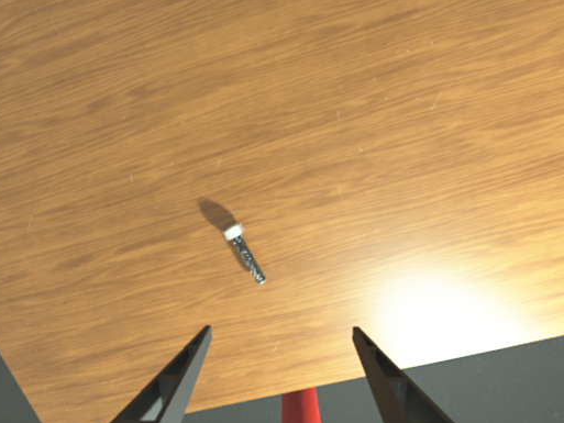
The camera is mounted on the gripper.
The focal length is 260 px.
The gripper must shift which way to line up with the bolt, left or right? Aligning the TCP with the bolt requires a shift to the left.
Relative to where the hand is now, is point 159,193 left or right? Relative to the end effector, point 159,193 falls on the left.
how much to nudge the hand left or right for point 279,360
[m] The lateral move that lines the hand up with point 279,360 is 0.001 m to the left.
Relative to the gripper, how far over to the left or right is point 175,254? [m] Centering the tool tip on point 175,254 calls for a sideways translation of 0.125 m to the left.
if the hand moves 0.2 m straight ahead, does it still fall short of the bolt no
how far forward along the gripper's axis is point 175,254 relative to the finger tips
[m] The forward offset of point 175,254 from the gripper's fingertips along the gripper's axis is 0.150 m.
